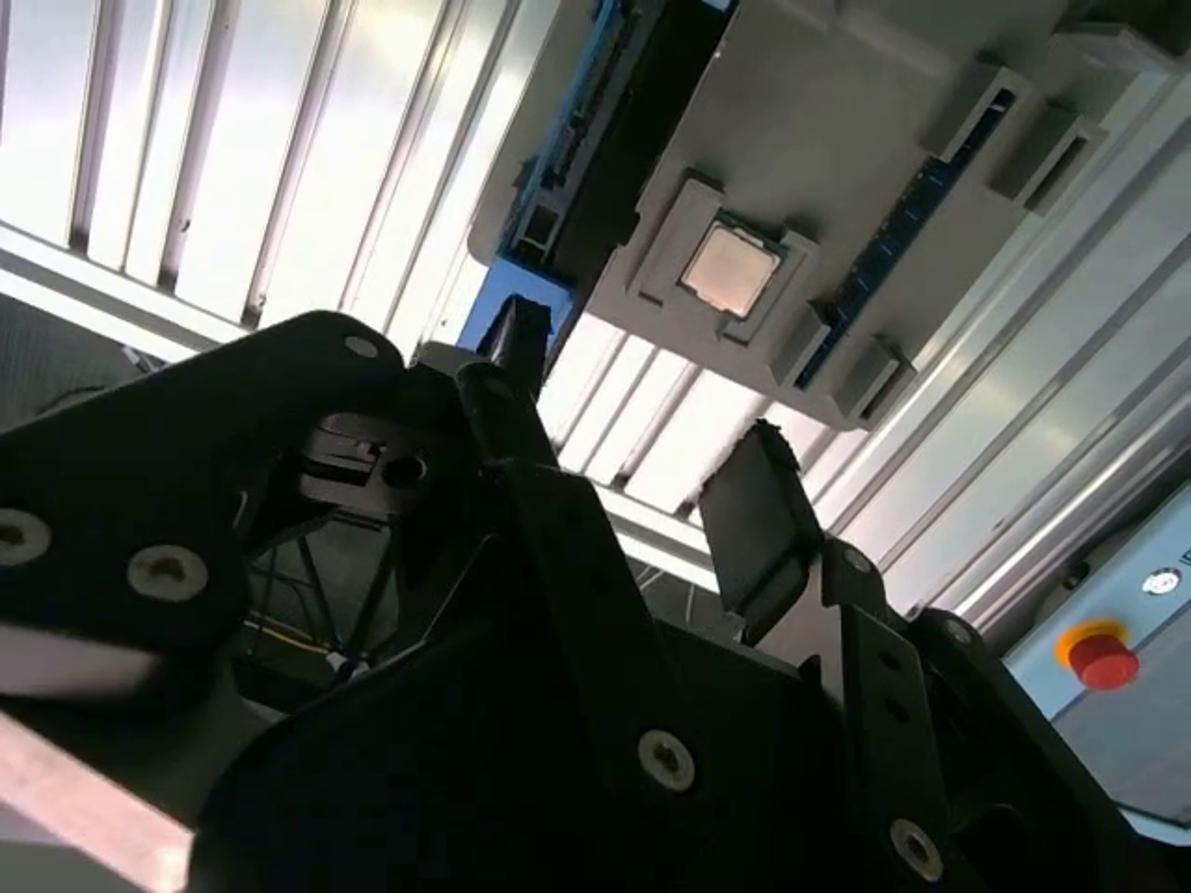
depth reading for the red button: 14.8 inches.
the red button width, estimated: 1.2 inches.
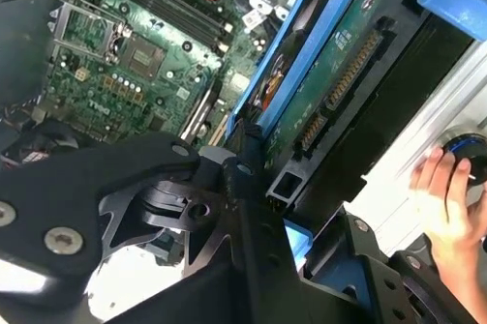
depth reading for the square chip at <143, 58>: 16.9 inches.
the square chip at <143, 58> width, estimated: 1.6 inches.
